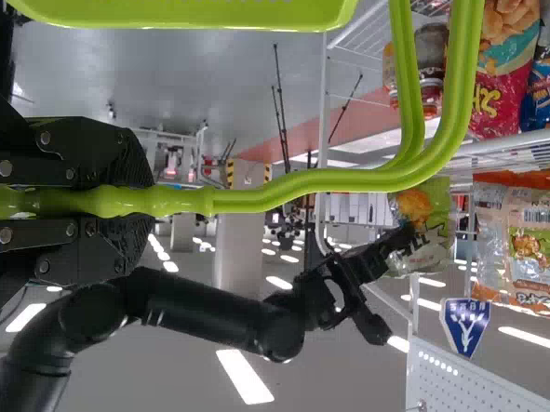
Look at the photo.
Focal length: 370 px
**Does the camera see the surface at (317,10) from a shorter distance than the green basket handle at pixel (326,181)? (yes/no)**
no

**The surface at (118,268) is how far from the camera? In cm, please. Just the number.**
17.7

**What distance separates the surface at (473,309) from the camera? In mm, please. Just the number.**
729

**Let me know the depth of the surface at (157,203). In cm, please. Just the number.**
16.3

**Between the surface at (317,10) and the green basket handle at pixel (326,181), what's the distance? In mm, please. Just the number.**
225

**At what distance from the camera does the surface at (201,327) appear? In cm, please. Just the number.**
47.4

